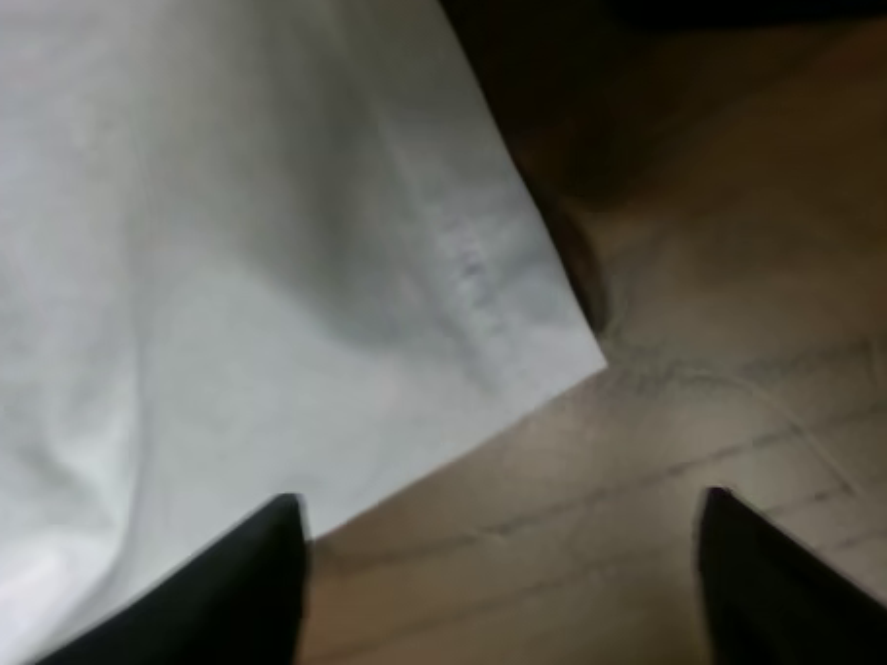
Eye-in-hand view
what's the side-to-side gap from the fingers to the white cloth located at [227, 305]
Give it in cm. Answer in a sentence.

The sideways correction needed to align the end effector with the white cloth located at [227, 305] is 5.8 cm left.

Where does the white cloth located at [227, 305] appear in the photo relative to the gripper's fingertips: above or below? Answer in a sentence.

In the photo, the white cloth located at [227, 305] is above the gripper's fingertips.

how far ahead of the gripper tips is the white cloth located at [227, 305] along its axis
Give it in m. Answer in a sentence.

The along-axis distance from the fingertips to the white cloth located at [227, 305] works out to 0.051 m.

